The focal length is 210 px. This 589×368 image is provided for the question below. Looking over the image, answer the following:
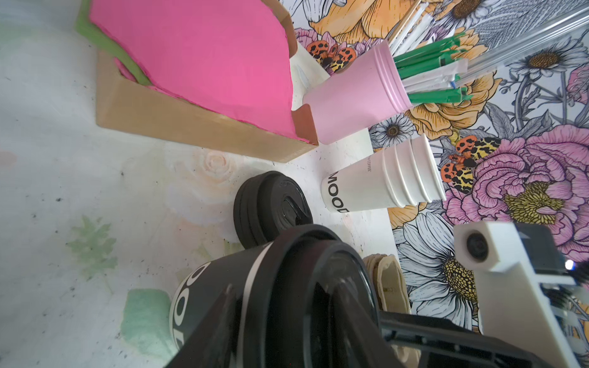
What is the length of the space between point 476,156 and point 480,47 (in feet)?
0.892

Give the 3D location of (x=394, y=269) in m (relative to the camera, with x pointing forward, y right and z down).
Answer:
(0.342, 0.156, 0.125)

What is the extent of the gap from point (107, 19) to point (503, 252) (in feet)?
0.855

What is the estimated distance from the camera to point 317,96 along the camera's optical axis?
378 millimetres

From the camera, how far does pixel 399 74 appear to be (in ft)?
1.001

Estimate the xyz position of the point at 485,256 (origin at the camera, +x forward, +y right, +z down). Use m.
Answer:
(0.152, 0.132, 0.047)

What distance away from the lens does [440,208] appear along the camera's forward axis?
644 millimetres

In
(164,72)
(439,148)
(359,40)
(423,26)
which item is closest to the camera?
(164,72)

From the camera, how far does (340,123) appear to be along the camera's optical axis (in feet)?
1.225

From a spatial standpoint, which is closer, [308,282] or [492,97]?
[308,282]

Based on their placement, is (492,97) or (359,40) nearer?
(359,40)

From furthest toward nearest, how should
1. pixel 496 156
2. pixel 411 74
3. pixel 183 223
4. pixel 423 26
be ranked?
pixel 496 156, pixel 423 26, pixel 411 74, pixel 183 223

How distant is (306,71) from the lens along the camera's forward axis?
1.336 feet

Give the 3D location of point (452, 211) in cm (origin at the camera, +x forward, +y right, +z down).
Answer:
(62.3, 45.0, 7.3)

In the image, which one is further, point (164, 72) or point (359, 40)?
point (359, 40)

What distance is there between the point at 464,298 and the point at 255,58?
726 mm

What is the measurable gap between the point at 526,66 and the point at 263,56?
0.749 meters

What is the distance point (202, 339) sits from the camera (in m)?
0.065

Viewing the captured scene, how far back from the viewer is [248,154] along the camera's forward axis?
0.229 metres

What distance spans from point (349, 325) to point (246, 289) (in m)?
0.038

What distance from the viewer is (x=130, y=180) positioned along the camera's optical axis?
14.1cm

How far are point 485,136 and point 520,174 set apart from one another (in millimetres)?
120

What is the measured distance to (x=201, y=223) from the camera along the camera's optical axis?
17.4cm
